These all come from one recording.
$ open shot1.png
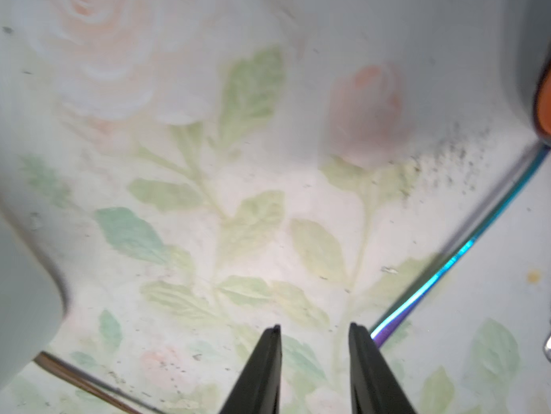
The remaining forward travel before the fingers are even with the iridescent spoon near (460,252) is fifty-eight millimetres.
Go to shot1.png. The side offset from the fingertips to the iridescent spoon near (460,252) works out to eighty-seven millimetres to the right.
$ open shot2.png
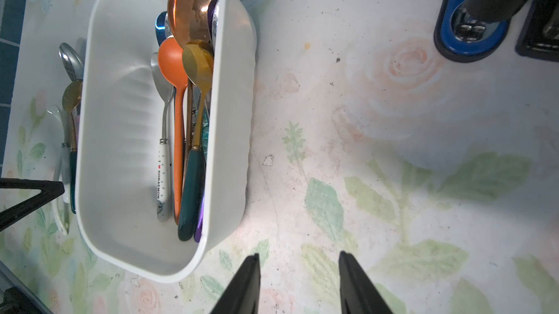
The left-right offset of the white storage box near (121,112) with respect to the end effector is one hundred eighty-four millimetres to the left.
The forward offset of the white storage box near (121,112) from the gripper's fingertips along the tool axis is one hundred forty-nine millimetres.
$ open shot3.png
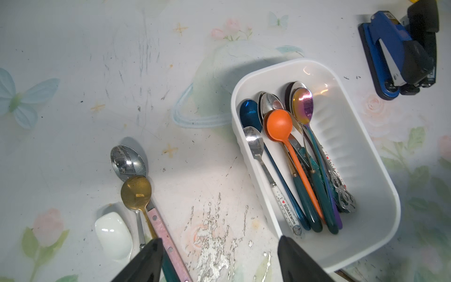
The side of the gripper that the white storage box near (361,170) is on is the right.
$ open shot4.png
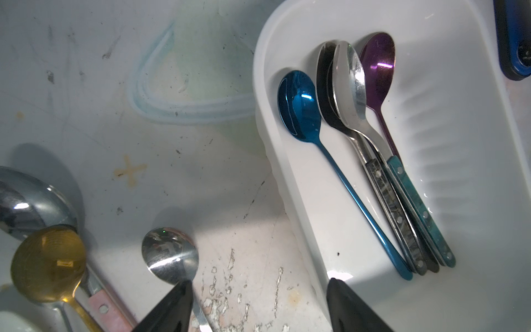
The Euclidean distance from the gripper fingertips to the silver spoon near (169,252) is seventy-two millimetres.
